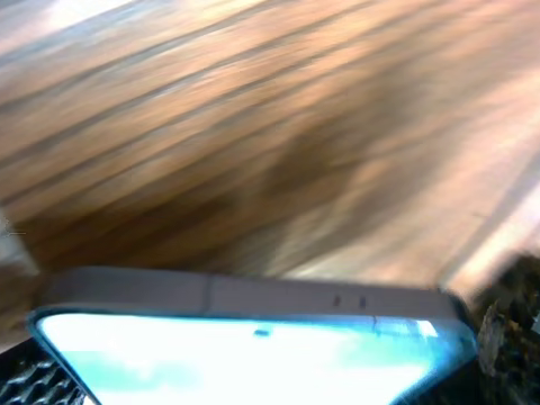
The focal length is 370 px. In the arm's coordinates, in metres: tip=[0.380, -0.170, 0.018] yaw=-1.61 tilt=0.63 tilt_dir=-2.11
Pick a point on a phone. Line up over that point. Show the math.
Phone: pixel (161, 336)
Spot straight below the gripper: (273, 332)
Error right in the image ≈ -0.026 m
Error up in the image ≈ 0.020 m
Image right, in the arm's axes = (cos(yaw), sin(yaw)) = (cos(-1.61), sin(-1.61)) = (-0.039, -0.999)
Image up, in the arm's axes = (-sin(yaw), cos(yaw)) = (0.999, -0.039)
Move = error right × image right + error up × image up = -0.026 × (-0.039, -0.999) + 0.020 × (0.999, -0.039) = (0.021, 0.025) m
New position = tip + move = (0.380, -0.170) + (0.021, 0.025) = (0.401, -0.145) m
Length of the move = √(0.021² + 0.025²) = 0.033 m
Lined up to begin with (within 0.02 m)? 0.033 ≥ 0.02, so no
